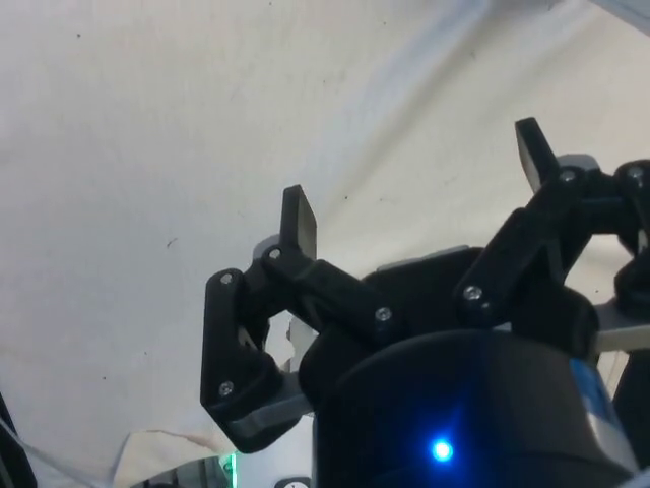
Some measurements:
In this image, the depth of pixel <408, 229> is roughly 67.2 cm.
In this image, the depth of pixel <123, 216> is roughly 61.9 cm.
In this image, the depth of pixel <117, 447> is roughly 81.4 cm.
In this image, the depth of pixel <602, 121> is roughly 62.5 cm.
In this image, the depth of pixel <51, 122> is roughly 55.5 cm.
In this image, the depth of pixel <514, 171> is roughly 64.6 cm.
